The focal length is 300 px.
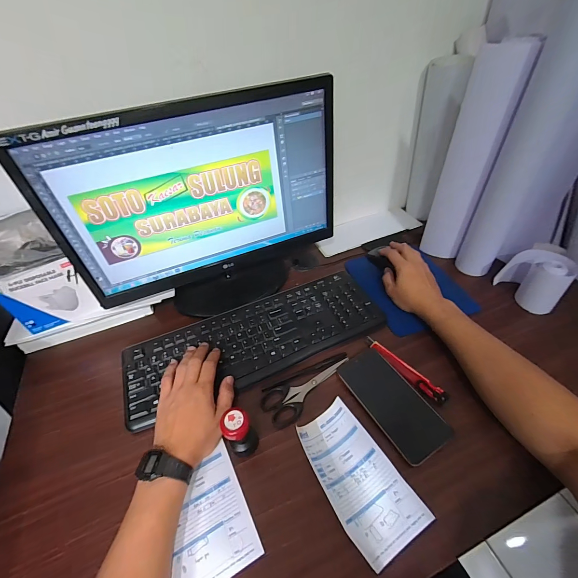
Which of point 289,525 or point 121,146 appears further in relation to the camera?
point 121,146

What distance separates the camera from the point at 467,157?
0.517 meters

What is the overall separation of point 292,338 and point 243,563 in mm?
285

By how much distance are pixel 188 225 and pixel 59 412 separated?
0.345m

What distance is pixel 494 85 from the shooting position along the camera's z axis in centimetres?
44.0

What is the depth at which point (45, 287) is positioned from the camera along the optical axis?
0.477 meters

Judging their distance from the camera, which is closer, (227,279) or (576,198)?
(227,279)

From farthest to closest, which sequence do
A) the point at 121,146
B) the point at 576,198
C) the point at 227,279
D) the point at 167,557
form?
the point at 576,198 > the point at 227,279 > the point at 121,146 > the point at 167,557

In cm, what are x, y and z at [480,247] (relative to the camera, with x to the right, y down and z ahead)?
(37.5, -8.2, 59.1)

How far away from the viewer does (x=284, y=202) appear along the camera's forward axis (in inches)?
20.73

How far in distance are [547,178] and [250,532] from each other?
2.117 ft

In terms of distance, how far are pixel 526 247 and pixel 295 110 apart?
49.1 centimetres

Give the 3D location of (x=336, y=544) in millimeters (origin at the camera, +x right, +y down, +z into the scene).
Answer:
(50, 270, 318)

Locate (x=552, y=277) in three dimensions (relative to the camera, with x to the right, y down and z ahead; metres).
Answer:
(0.436, -0.019, 0.498)

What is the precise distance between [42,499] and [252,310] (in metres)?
0.376

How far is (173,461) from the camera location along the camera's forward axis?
0.359m

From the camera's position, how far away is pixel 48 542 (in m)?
0.352

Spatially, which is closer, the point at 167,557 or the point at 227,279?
the point at 167,557

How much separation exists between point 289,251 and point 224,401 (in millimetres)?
354

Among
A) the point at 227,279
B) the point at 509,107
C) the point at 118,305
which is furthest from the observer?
the point at 227,279

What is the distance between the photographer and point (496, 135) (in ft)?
1.555

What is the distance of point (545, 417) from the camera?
353 millimetres

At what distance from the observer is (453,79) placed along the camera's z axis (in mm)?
537
